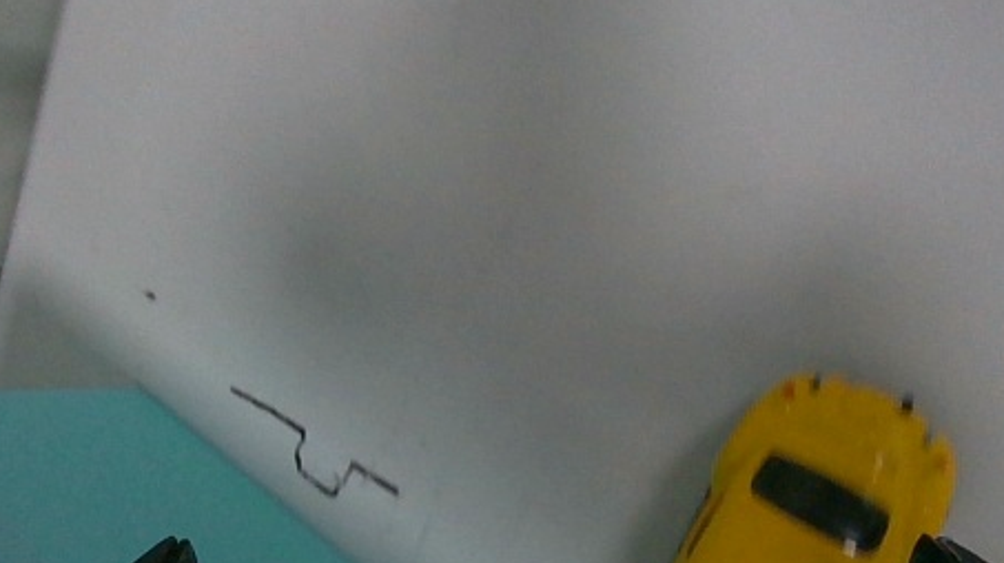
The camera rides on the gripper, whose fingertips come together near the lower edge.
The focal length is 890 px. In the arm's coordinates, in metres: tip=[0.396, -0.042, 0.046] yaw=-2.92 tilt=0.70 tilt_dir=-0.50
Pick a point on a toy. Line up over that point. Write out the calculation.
Toy: pixel (832, 477)
Where the gripper would land: (758, 428)
Gap right in the image ≈ 0.016 m
Gap up in the image ≈ -0.008 m
Image right, in the arm's axes = (cos(yaw), sin(yaw)) = (cos(-2.92), sin(-2.92)) = (-0.976, -0.220)
Image up, in the arm's axes = (-sin(yaw), cos(yaw)) = (0.220, -0.976)
Move = gap right * image right + gap up * image up = 0.016 * (-0.976, -0.220) + (-0.008) * (0.220, -0.976) = (-0.017, 0.004) m
Goal = tip + move = (0.396, -0.042) + (-0.017, 0.004) = (0.379, -0.038) m
Distance to move = sqrt((-0.017)^2 + 0.004^2) = 0.017 m
Lined up before moving (within 0.02 m)? 0.017 < 0.02, so yes
